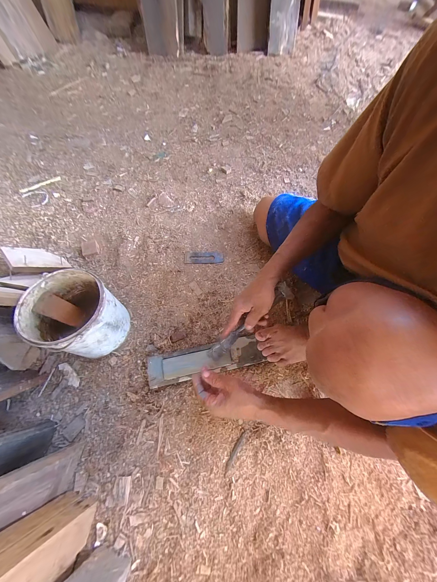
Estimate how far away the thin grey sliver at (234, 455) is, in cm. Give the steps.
Endpoints: (246, 429), (224, 474)
Actual span ≈ 12.2 cm
Span in pixels = √((246 − 224)² + (474 − 429)²) = 50 px
Focal length ≈ 200 px
Distance = focal length × actual span / span in pixels = 200 × 12.2 / 50 = 48.8 cm
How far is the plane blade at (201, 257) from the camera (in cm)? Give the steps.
Endpoints: (184, 258), (223, 258)
Actual span ≈ 13.9 cm
Span in pixels = 223 − 184 = 39 px
Distance = focal length × actual span / span in pixels = 200 × 13.9 / 39 = 71.3 cm
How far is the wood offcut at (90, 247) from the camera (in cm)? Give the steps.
Endpoints: (81, 250), (99, 245)
Actual span ≈ 6.5 cm
Span in pixels = √((99 − 81)² + (250 − 245)²) = 19 px
Distance = focal length × actual span / span in pixels = 200 × 6.5 / 19 = 68.4 cm
